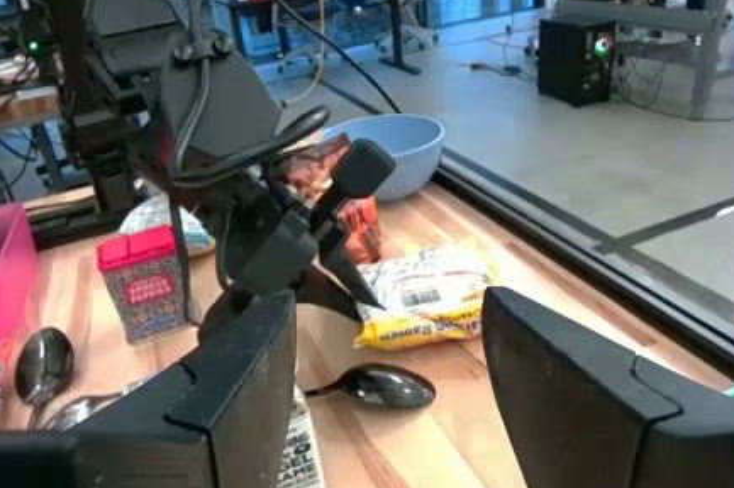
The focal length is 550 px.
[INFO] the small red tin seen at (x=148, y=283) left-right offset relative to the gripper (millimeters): left: 175
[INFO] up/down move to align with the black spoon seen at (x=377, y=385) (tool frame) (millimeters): down: 175
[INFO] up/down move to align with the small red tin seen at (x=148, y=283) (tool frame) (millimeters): down: 149
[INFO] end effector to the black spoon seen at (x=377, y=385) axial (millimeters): 212
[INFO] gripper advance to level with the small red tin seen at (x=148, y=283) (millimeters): 310
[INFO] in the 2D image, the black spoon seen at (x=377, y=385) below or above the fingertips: below
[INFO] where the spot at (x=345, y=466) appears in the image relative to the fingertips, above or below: below
